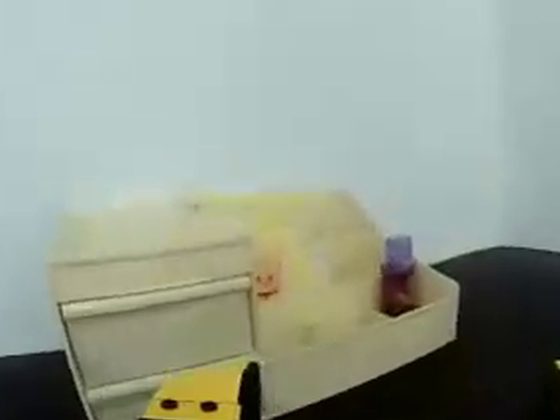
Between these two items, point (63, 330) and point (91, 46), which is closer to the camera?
point (63, 330)

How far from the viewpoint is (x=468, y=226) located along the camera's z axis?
0.68 metres

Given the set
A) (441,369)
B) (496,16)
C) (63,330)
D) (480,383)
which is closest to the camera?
(63,330)

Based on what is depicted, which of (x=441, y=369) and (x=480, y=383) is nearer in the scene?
(x=480, y=383)

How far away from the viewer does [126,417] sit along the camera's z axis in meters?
0.25

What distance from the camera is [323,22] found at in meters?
0.51

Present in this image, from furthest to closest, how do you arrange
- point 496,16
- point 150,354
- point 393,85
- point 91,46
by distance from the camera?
1. point 496,16
2. point 393,85
3. point 91,46
4. point 150,354

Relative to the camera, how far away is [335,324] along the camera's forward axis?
1.278 ft

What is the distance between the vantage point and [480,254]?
0.68 metres

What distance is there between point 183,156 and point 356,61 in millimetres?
266

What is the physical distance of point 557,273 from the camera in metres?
0.52

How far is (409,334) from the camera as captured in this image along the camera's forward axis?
35.1 cm

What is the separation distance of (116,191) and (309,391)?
0.914 ft

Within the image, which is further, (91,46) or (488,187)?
(488,187)

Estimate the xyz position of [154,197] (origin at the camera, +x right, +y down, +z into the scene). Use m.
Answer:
(-0.140, -0.012, 0.445)

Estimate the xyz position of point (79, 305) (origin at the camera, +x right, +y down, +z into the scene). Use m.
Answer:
(-0.124, 0.057, 0.227)

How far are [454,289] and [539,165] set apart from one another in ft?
1.38

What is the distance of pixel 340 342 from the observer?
31.7cm

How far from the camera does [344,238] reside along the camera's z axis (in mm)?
462

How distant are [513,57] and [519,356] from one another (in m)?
0.57

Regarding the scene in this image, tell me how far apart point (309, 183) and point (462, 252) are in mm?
337

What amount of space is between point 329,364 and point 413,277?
5.47 inches

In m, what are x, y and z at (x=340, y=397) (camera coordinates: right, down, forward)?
(0.043, 0.155, 0.318)
